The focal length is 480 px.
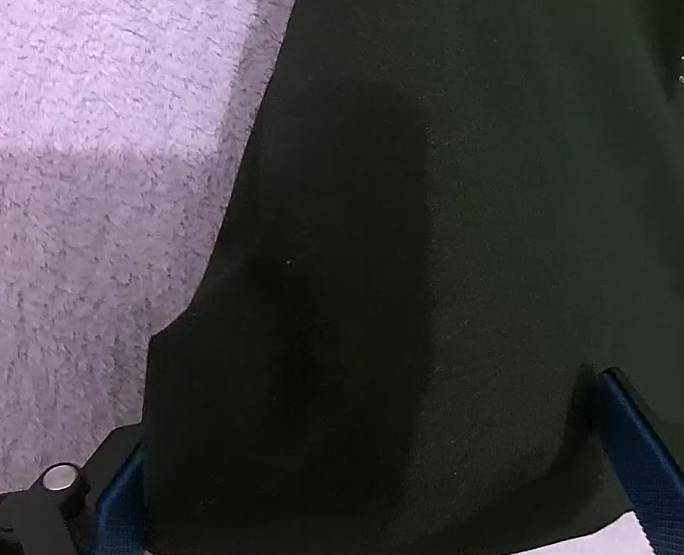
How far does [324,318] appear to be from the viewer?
107 mm

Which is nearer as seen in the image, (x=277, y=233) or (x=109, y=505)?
(x=109, y=505)

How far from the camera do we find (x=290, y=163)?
10.6 centimetres

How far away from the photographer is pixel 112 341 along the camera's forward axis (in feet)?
0.351

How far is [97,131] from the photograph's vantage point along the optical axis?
0.108 m

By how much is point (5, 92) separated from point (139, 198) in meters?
0.049

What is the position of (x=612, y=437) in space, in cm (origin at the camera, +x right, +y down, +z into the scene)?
(6.5, 4.1, 10.1)

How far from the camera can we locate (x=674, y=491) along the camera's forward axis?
0.217 ft

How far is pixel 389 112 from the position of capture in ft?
0.350

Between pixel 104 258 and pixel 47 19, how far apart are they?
0.069m

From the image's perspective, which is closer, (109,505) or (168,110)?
(109,505)

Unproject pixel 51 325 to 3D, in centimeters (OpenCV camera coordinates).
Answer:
(-7.0, 1.2, 10.0)

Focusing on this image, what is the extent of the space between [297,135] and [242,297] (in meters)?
0.038

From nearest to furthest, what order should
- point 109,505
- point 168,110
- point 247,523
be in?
1. point 109,505
2. point 247,523
3. point 168,110

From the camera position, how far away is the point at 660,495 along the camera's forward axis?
0.072 meters

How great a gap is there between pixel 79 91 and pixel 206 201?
0.152ft

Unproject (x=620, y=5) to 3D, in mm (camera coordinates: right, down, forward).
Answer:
(115, -115, 154)

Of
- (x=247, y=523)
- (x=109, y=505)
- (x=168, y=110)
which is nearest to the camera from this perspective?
(x=109, y=505)

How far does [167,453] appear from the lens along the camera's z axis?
89 mm

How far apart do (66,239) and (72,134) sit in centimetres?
2.7

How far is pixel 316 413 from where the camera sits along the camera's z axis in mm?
106

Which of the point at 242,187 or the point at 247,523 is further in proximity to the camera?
the point at 242,187

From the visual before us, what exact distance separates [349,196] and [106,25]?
0.084 m
